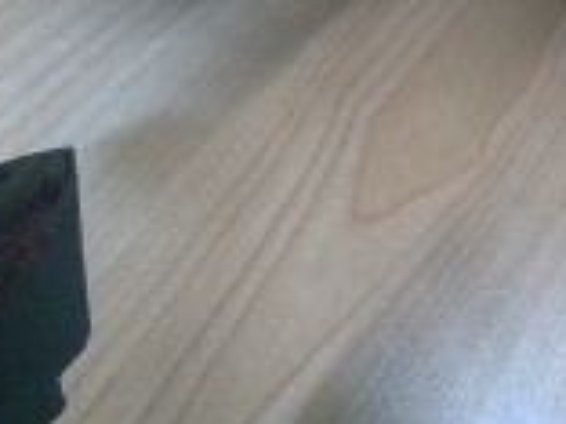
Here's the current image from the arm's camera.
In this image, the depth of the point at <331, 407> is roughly 13.0 cm.
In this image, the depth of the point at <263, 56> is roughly 16.3 cm.
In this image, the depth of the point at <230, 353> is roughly 13.1 cm.
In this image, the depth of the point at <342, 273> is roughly 14.3 cm.
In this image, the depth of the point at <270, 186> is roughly 14.8 cm.
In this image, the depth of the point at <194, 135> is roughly 15.0 cm.
